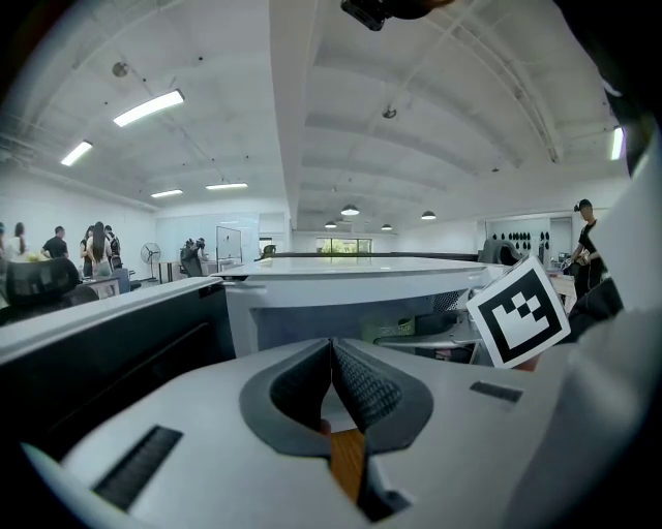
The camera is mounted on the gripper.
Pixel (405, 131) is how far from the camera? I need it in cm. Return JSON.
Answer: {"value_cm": 293.1}
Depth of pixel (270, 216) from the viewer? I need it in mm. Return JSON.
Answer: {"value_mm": 5951}
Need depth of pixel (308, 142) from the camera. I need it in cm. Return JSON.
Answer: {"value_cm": 348.0}
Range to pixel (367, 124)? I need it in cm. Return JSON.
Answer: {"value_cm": 288.3}
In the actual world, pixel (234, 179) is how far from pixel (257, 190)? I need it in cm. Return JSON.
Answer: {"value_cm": 96.0}
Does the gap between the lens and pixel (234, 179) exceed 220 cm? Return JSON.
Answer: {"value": true}
